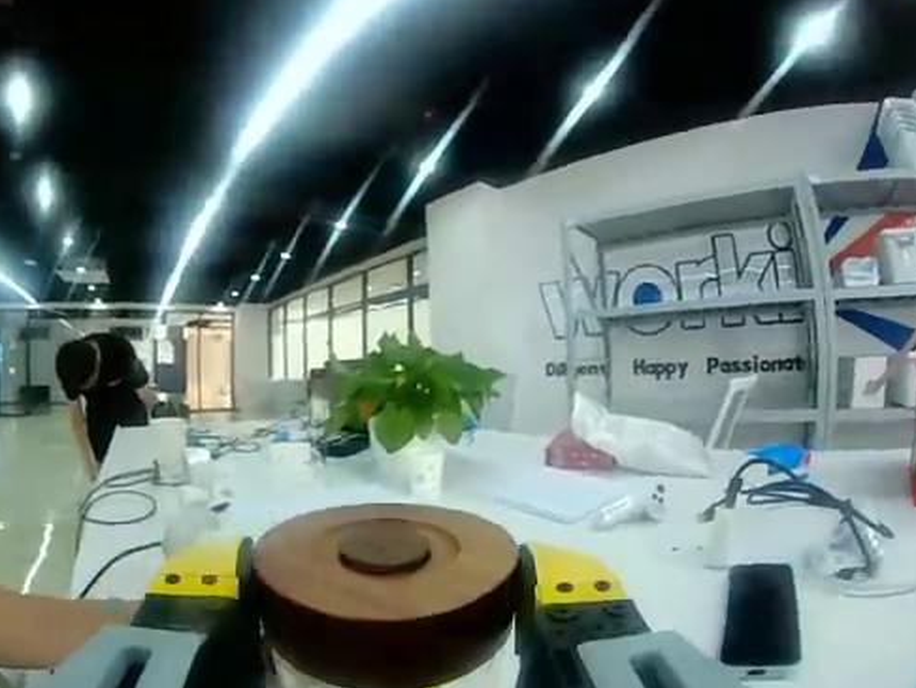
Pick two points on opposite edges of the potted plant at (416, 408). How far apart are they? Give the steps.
True span ~ 26.8 cm
Edge pixels: (353, 370), (461, 435)
Apparent span = sqrt((461 - 353)**2 + (435 - 370)**2) = 126 px
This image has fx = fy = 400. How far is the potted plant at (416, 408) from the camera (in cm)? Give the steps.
Depth = focal length * true span / apparent span = 400 * 26.8 / 126 = 85.1 cm
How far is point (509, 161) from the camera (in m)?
3.185
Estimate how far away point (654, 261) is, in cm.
229.1
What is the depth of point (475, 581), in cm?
8.2
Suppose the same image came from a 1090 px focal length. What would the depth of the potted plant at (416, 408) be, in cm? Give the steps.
Depth = focal length * true span / apparent span = 1090 * 26.8 / 126 = 231.8 cm
